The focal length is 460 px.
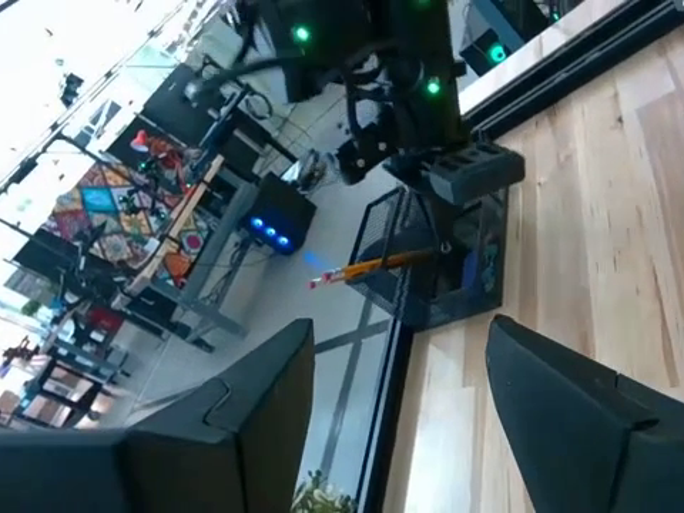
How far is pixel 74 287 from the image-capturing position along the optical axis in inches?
131.87

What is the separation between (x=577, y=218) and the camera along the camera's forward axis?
1.247 ft

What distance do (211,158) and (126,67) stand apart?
1230mm

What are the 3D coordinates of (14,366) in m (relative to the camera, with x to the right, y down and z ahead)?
(-2.536, 0.859, 3.676)

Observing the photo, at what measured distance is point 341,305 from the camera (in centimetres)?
244.7

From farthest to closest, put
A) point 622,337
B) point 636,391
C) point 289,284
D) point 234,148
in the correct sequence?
1. point 234,148
2. point 289,284
3. point 622,337
4. point 636,391

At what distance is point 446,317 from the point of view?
0.429m

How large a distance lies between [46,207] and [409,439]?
3.903 m

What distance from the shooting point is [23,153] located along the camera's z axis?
3.554 meters

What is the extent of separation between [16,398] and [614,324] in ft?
14.462

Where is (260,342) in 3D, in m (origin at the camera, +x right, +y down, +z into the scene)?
(-0.524, 0.556, 3.003)

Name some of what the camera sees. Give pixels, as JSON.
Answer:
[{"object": "black mesh organizer", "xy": [455, 250]}]

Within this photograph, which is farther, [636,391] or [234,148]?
[234,148]

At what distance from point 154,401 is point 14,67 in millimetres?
2895

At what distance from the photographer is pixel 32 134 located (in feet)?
12.219

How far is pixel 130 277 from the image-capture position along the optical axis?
133.80 inches

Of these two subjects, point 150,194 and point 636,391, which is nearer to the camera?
point 636,391

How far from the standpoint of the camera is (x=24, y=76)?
3.771m
